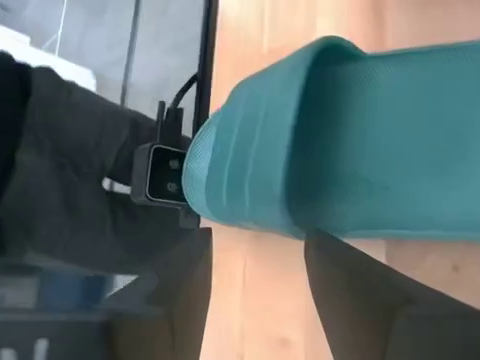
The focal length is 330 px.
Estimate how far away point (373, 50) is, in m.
0.193
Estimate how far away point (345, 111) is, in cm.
16.9
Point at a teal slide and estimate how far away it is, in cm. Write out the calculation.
Location: (358, 144)
Edge pixels: (369, 54), (369, 236)
Apparent span = 236 - 54 = 182 px
Real span ~ 9.1 cm
Depth = focal length * real span / apparent span = 330 * 9.1 / 182 = 16.5 cm
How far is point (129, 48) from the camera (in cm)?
228.4
